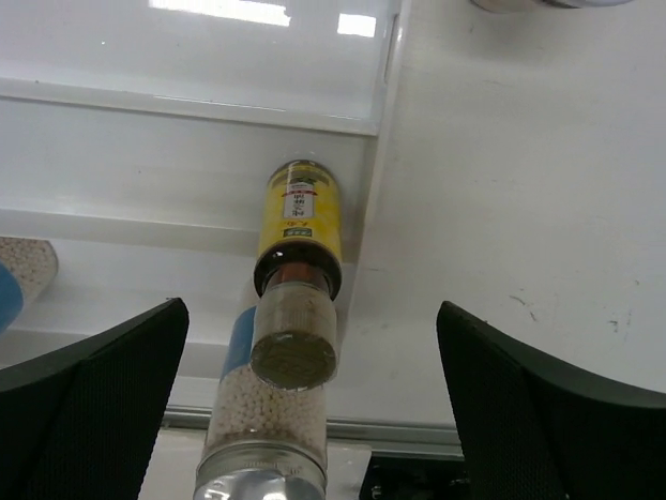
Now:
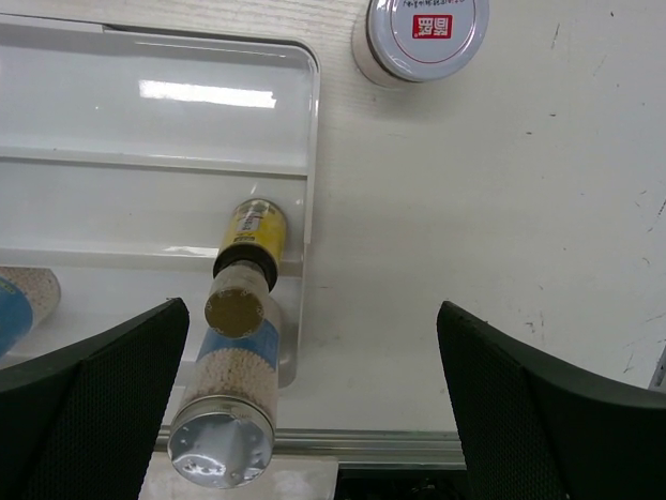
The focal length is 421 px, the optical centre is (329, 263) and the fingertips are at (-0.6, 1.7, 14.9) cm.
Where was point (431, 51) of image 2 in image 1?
out of view
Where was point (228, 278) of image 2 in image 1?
[285, 311]
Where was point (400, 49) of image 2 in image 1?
out of view
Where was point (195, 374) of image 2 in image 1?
[223, 396]
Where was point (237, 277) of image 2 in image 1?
[297, 310]
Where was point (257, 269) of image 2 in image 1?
[320, 283]
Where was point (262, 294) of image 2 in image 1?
[330, 328]
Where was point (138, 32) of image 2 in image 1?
out of view
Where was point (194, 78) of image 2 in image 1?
out of view
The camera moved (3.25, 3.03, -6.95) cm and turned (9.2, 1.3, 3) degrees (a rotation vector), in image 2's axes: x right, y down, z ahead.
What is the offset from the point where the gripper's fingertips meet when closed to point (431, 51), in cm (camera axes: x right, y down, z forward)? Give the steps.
In image 1: out of view, so can't triangulate
Depth by eye ≈ 22.0 cm
Right of the camera = (x - centre x) · depth / focal length = (431 - 329) · 22.0 / 421 = 5.3 cm
Down from the camera = (y - centre y) · depth / focal length = (51 - 263) · 22.0 / 421 = -11.1 cm
From the fingertips = (right, down, depth) - fingertips = (5.3, -11.1, 22.0) - (-0.6, 1.7, 14.9) = (5.9, -12.8, 7.1) cm
Would closing now pinch that exact spot? no
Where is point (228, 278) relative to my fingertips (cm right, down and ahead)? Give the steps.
In image 1: (285, 311)
Lens distortion: small
Corrected for the turn = (285, 311) rotated by (-9.2, -1.3, -3) degrees = (278, 384)
Shift in y = 384 - 278 = 106 px
Pixels from centre = 384 - 263 = 121 px
Depth = (focal length · move down - pixels from centre · move ahead) / shift = (421 · 3.03 - 121 · (-6.95)) / 106 = (1275.63 - (-840.95)) / 106 = 2116.58 / 106 = 20.0 cm
Right of the camera = (x - centre x) · depth / focal length = (228 - 329) · 20.0 / 421 = -4.8 cm
Down from the camera = (y - centre y) · depth / focal length = (278 - 263) · 20.0 / 421 = 0.7 cm
From the fingertips = (right, down, depth) - fingertips = (-4.8, 0.7, 20.0) - (-0.6, 1.7, 14.9) = (-4.2, -1.0, 5.1) cm
Would closing now pinch that exact spot? no
